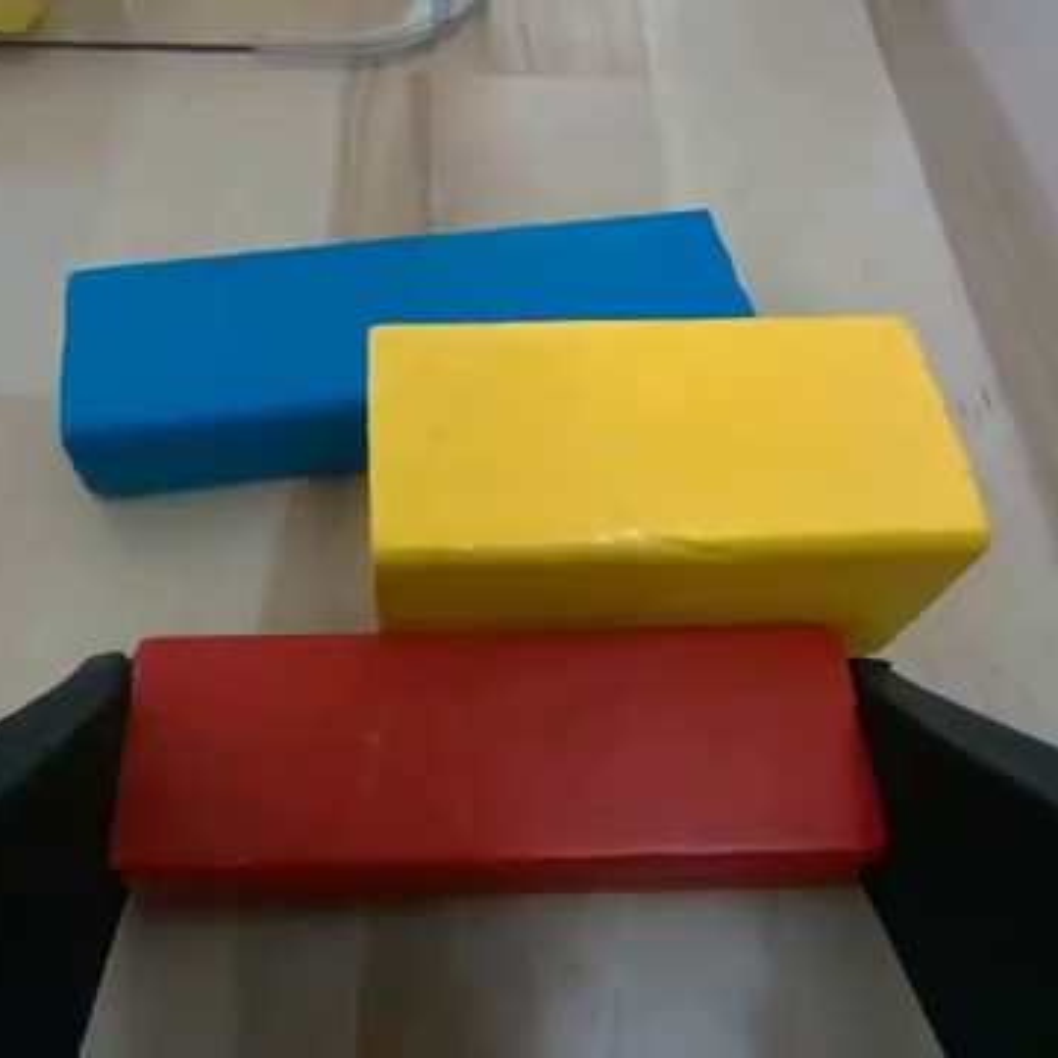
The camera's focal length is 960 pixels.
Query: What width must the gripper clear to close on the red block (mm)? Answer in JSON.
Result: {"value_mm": 24}
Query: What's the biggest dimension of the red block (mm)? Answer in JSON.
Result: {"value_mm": 71}
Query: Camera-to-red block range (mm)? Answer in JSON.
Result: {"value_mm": 90}
